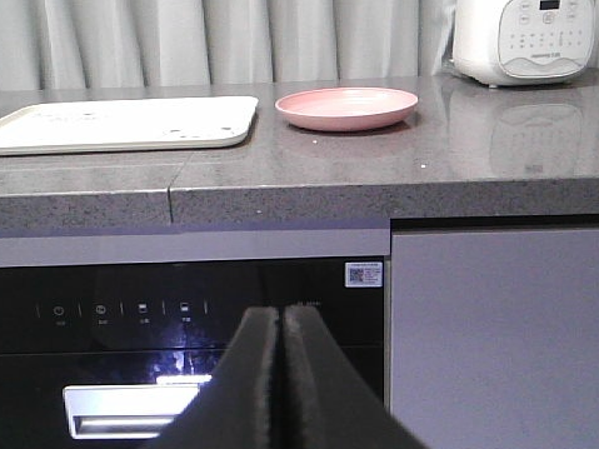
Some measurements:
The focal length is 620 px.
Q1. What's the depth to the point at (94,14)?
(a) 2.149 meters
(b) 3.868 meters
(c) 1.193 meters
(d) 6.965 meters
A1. (c)

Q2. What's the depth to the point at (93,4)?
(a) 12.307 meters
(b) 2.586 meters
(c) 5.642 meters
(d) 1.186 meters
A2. (d)

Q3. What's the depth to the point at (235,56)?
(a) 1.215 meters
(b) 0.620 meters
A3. (a)

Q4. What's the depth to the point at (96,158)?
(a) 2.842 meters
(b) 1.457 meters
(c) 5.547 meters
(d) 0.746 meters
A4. (d)

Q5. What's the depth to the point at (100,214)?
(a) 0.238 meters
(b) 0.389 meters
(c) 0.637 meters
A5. (c)

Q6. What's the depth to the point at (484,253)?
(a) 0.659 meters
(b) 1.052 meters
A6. (a)

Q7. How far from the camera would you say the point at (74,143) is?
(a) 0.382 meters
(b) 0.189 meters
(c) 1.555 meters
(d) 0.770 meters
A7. (d)

